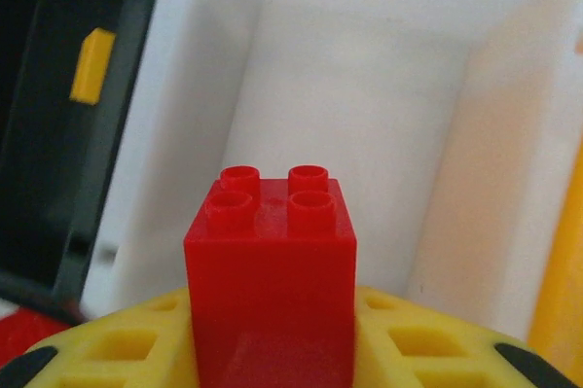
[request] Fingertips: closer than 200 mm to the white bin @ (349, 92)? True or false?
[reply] true
